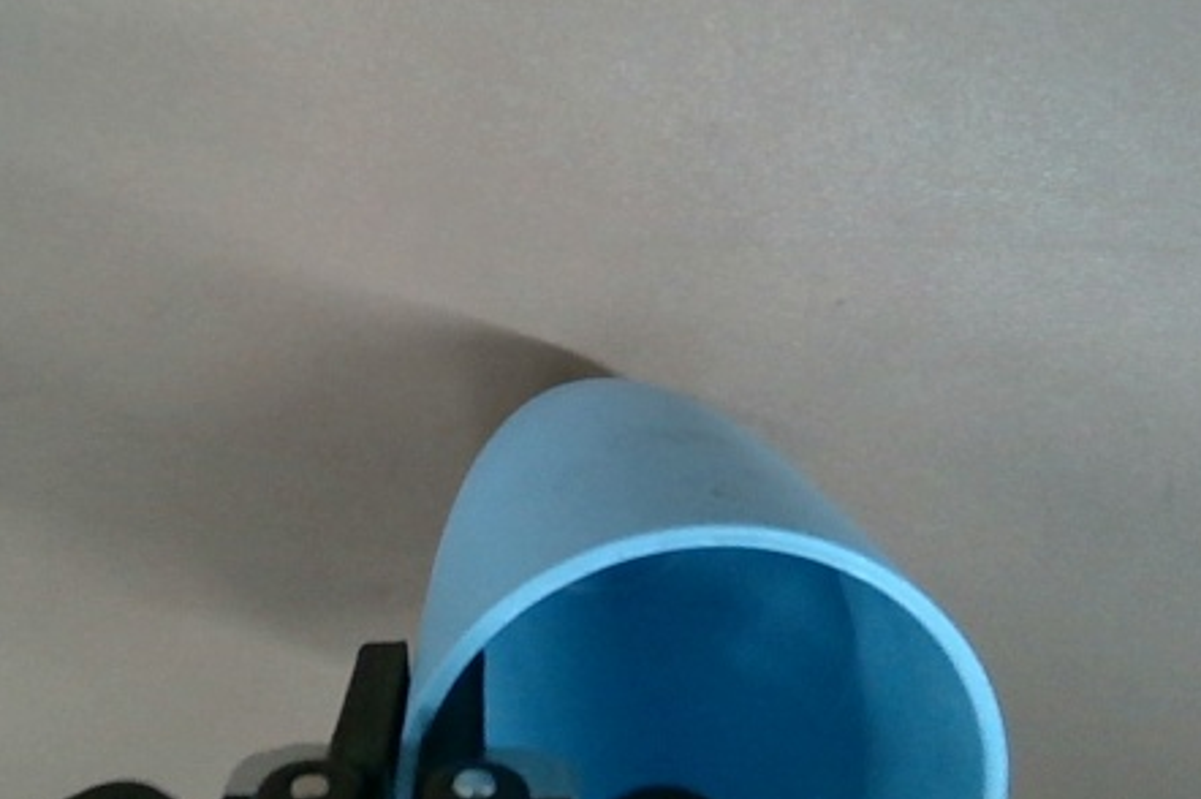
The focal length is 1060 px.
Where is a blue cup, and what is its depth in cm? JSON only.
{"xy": [677, 618], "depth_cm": 22.1}
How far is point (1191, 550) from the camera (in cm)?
25.0
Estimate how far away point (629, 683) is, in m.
0.207
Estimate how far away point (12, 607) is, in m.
0.233
